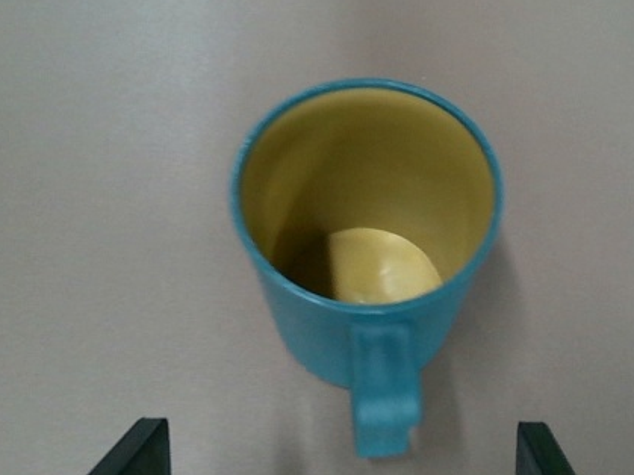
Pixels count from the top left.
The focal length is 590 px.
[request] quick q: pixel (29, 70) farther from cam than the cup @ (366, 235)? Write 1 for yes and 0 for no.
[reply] 1
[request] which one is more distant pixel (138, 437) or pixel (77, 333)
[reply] Pixel (77, 333).
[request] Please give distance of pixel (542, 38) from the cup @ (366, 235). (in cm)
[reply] Around 17.2cm.
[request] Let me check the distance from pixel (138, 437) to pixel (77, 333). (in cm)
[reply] Around 12.2cm.
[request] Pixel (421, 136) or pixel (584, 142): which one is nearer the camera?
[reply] Pixel (421, 136).
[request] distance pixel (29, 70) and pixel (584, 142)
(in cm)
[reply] Around 29.9cm.
